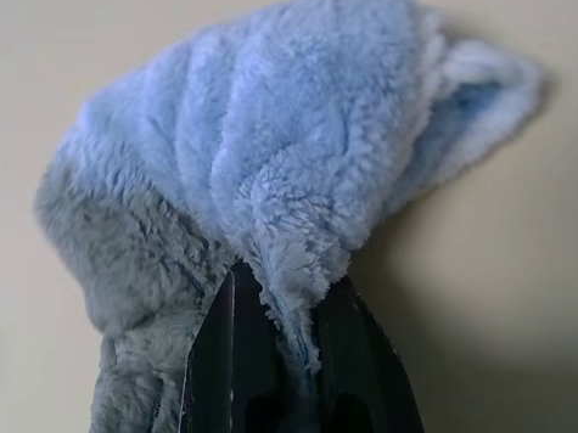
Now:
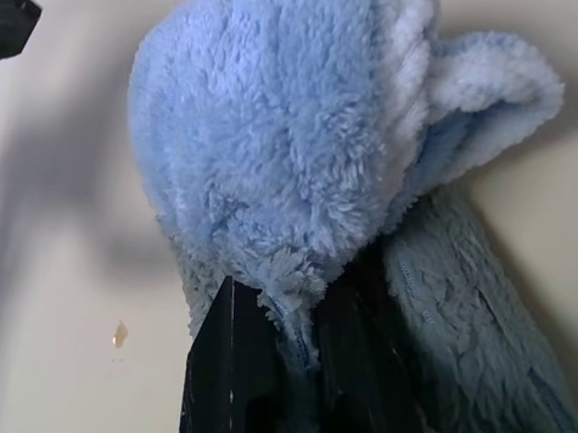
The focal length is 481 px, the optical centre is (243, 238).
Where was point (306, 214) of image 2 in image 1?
moved
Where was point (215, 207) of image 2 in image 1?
moved
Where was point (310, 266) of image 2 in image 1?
moved
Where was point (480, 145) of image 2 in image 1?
moved
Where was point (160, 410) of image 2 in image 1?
out of view
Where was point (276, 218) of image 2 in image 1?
moved
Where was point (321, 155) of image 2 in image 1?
moved
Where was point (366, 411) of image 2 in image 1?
on the gripper
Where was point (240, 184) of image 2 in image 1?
moved
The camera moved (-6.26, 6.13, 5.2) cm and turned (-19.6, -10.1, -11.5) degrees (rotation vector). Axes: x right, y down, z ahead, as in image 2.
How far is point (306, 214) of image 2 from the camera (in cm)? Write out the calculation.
Same point in image 1: it moved, so can't triangulate
Depth ≈ 9.2 cm
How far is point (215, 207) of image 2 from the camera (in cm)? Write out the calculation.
Same point in image 1: it moved, so can't triangulate
Depth ≈ 9.9 cm
